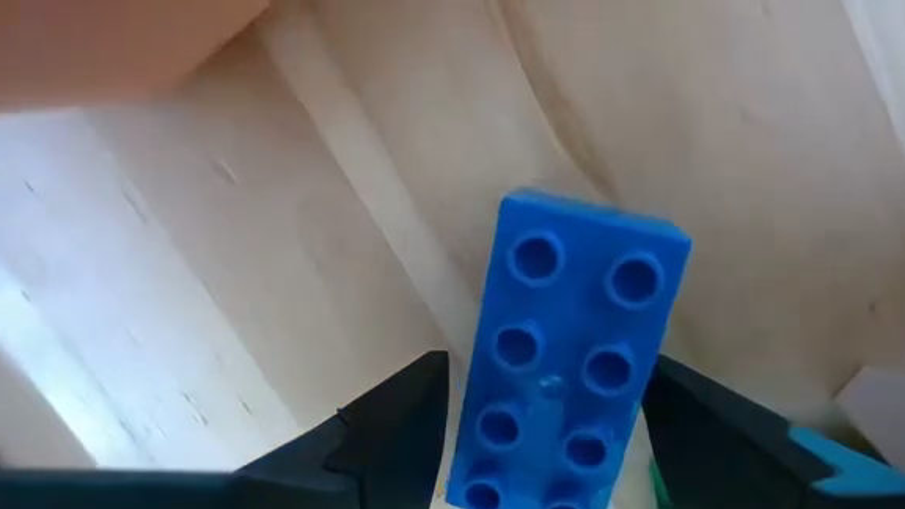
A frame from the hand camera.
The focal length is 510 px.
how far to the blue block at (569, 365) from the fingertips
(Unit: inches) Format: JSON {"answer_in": 0.9}
